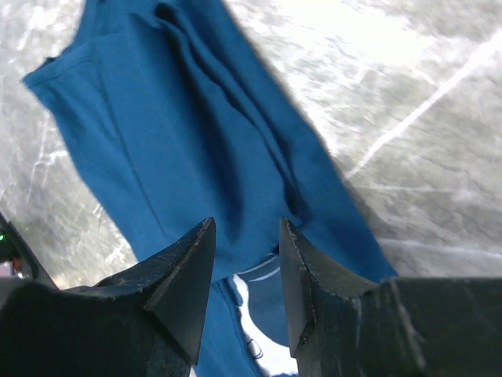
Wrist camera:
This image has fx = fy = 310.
**On which side, left or right, of the fingers is the blue cloth @ <182, 133>? Use a full sentence.**
With respect to the fingers, the blue cloth @ <182, 133> is located on the left.

**gripper pushed 6 inches where it points... still short of the blue cloth @ <182, 133>? Yes or no?**
no

